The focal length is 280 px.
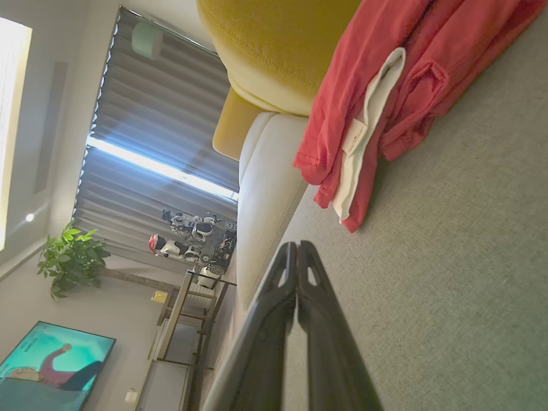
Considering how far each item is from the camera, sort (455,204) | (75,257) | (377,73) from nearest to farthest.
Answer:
1. (455,204)
2. (377,73)
3. (75,257)

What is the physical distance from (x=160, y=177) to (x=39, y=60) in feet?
5.332

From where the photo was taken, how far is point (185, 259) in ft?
12.663

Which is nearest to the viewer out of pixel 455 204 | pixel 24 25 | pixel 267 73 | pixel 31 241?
pixel 455 204

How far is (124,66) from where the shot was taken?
3.441 m

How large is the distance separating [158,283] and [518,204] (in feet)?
12.770

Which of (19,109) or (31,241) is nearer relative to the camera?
(19,109)

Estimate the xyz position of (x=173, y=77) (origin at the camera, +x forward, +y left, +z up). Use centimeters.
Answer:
(352.6, 118.4, 150.4)

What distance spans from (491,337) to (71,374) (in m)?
3.087

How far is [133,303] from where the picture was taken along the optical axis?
3.270m

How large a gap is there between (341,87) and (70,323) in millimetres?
3479

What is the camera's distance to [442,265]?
6.14 inches

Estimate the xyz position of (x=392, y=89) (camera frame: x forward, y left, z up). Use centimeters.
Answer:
(19.3, -8.1, 7.9)

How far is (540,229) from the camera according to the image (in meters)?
0.117

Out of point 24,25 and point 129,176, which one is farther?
point 129,176

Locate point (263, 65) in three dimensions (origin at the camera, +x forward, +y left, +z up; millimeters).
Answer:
(551, 19, 262)

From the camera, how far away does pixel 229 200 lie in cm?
404.8

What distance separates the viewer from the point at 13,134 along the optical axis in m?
2.675

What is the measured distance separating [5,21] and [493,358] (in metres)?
3.334

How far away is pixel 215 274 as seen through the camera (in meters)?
3.588

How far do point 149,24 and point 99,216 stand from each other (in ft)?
8.032

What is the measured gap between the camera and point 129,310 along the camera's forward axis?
10.340 ft

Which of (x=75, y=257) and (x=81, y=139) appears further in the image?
(x=81, y=139)
